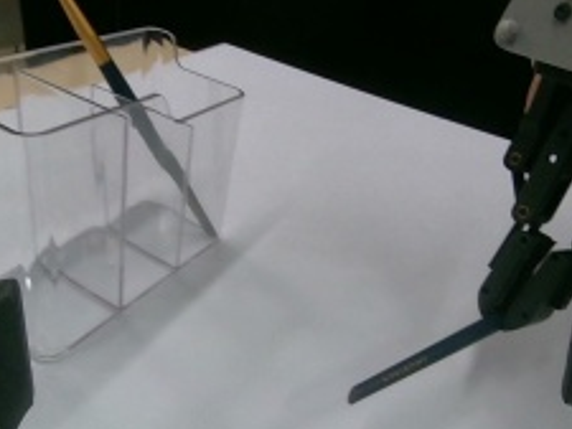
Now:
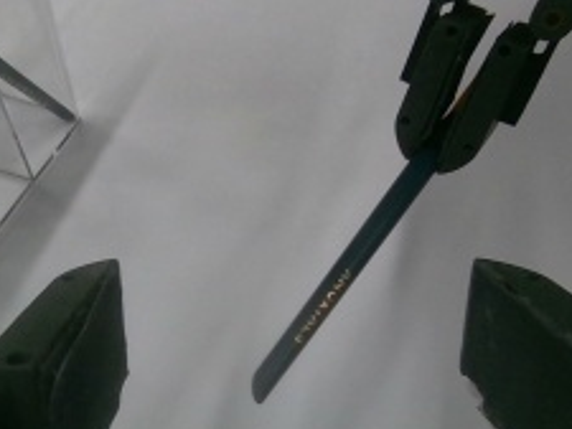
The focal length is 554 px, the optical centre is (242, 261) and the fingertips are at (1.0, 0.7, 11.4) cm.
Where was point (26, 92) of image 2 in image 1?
[192, 207]
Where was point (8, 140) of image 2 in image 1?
[166, 238]
